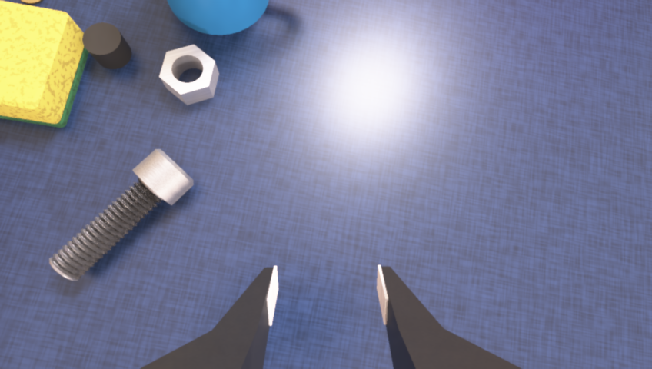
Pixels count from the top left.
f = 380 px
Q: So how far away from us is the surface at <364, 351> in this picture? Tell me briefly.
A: About 24.0 centimetres from the camera.
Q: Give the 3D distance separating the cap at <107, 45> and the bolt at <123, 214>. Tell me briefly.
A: Somewhere around 11.3 centimetres.
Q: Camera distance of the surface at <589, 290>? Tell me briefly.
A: About 26.4 centimetres from the camera.
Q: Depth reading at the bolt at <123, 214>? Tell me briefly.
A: About 22.3 centimetres.
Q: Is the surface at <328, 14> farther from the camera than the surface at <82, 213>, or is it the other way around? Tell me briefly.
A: It's the surface at <328, 14>.
